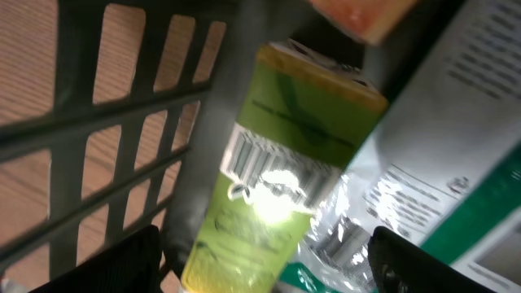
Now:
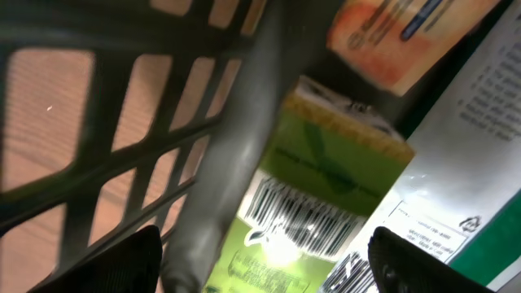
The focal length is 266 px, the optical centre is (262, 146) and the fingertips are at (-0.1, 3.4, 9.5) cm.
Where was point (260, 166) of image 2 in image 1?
[238, 120]
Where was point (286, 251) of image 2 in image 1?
[267, 204]
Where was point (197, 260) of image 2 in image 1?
[195, 226]
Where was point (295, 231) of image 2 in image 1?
[273, 183]
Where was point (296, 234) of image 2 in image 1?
[274, 186]
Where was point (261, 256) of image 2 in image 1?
[243, 209]
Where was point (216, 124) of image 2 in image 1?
[206, 90]
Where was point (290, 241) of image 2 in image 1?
[269, 194]
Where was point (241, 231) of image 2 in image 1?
[224, 185]
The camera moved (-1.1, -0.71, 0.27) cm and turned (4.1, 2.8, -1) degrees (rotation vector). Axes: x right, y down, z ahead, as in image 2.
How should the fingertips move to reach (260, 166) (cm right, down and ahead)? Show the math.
In image 1: (238, 120)
Lens distortion: small
Without the rotation = (238, 120) rotated by (-4.1, -2.8, 1) degrees = (225, 138)
Shift in x = 225 - 260 = -35 px
Pixels from centre = 225 - 262 = -37 px
Depth = (focal length * move right - pixels from centre * move ahead) / shift = (266 * (-1.1) - (-37) * 0.27) / (-35) = (-292.6 - (-9.99)) / (-35) = -282.61 / (-35) = 8.1 cm
Right of the camera = (x - centre x) * depth / focal length = (260 - 262) * 8.1 / 266 = -0.1 cm
Down from the camera = (y - centre y) * depth / focal length = (166 - 146) * 8.1 / 266 = 0.6 cm
From the fingertips = (right, down, depth) - fingertips = (-0.1, 0.6, 8.1) - (-0.1, 3.4, 9.5) = (0.0, -2.8, -1.4) cm
Between the fingers? no
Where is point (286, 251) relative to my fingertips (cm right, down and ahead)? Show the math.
In image 1: (267, 204)
Lens distortion: small
Without the rotation = (267, 204) rotated by (-4.1, -2.8, 1) degrees = (253, 224)
Shift in x = 253 - 286 = -33 px
Pixels from centre = 253 - 262 = -9 px
Depth = (focal length * move right - pixels from centre * move ahead) / shift = (266 * (-1.1) - (-9) * 0.27) / (-33) = (-292.6 - (-2.43)) / (-33) = -290.17 / (-33) = 8.8 cm
Right of the camera = (x - centre x) * depth / focal length = (286 - 262) * 8.8 / 266 = 0.8 cm
Down from the camera = (y - centre y) * depth / focal length = (251 - 146) * 8.8 / 266 = 3.5 cm
From the fingertips = (right, down, depth) - fingertips = (0.8, 3.5, 8.8) - (-0.1, 3.4, 9.5) = (0.9, 0.1, -0.7) cm
Between the fingers? yes
